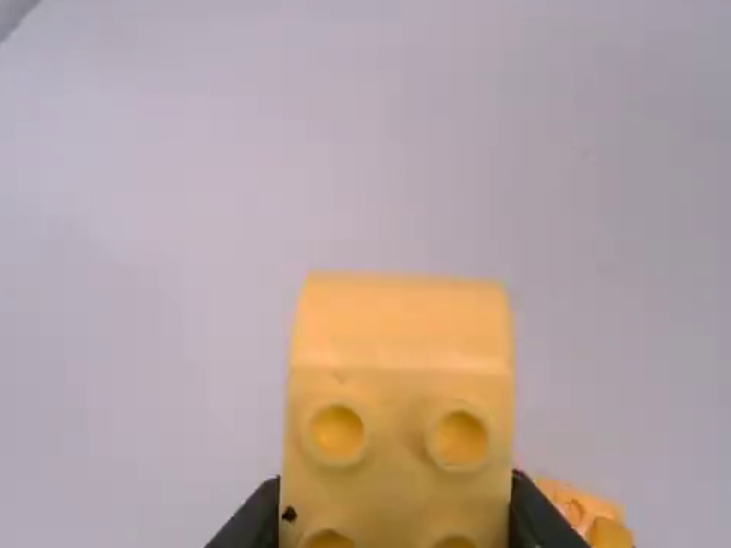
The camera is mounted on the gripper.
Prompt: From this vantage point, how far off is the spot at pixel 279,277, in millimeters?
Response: Its depth is about 278 mm.

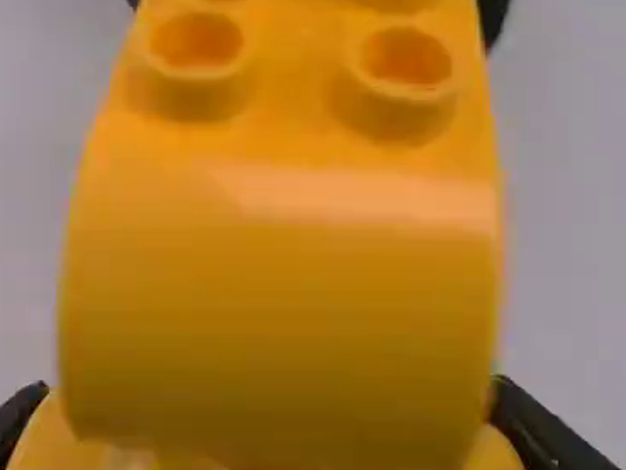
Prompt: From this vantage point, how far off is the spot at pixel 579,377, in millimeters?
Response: Its depth is about 121 mm.

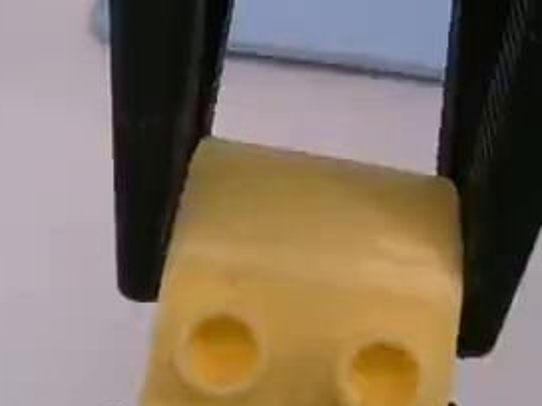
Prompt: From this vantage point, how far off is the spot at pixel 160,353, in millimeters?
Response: Its depth is about 84 mm.

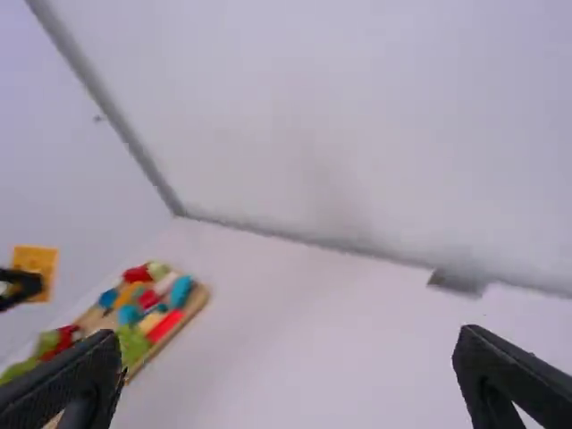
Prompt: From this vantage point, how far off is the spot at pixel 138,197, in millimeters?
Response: Its depth is about 898 mm.

